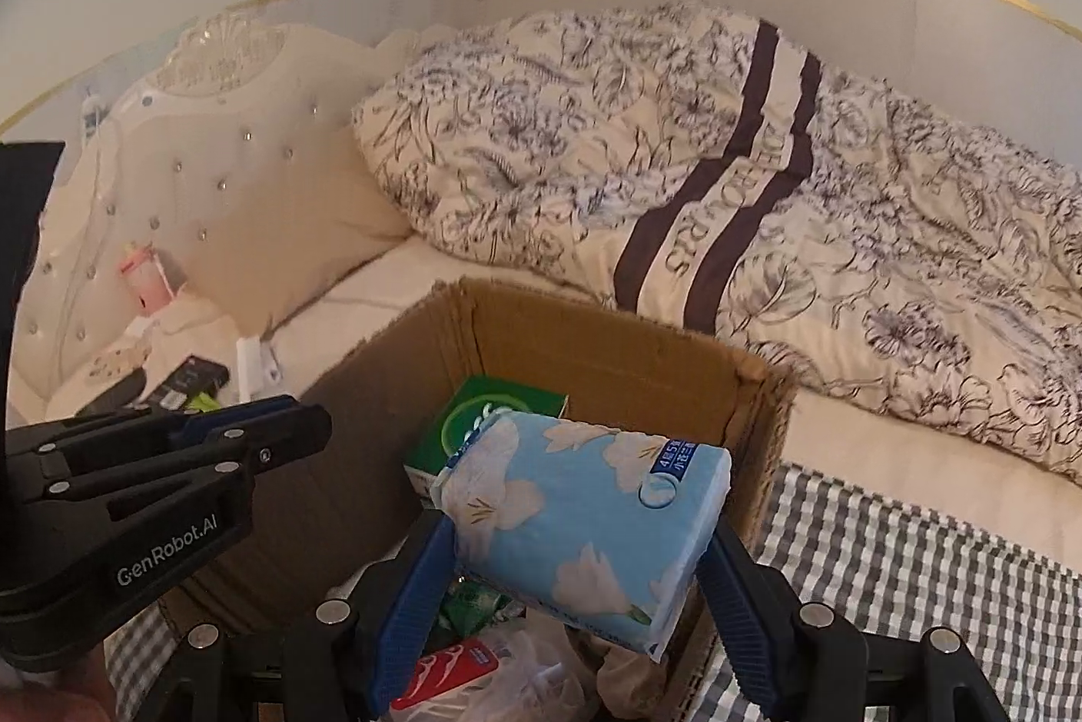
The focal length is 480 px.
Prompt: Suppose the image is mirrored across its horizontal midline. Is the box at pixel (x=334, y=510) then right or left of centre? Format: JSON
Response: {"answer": "left"}

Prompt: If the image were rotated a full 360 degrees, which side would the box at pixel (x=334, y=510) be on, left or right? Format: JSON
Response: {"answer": "left"}

